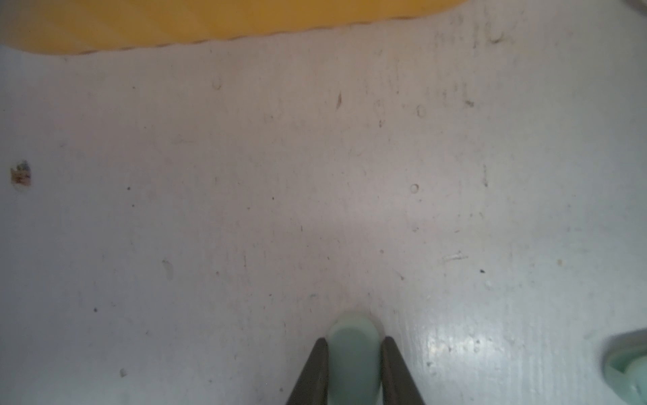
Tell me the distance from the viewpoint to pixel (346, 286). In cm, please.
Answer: Roughly 9.8cm from the viewpoint.
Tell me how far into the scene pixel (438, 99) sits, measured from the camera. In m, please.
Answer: 0.096m from the camera.
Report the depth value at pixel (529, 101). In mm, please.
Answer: Close to 94mm.
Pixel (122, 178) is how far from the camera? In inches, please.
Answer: The camera is 4.1in from pixel (122, 178).
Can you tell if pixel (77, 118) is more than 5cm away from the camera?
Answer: Yes.
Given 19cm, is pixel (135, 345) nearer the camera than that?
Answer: Yes.
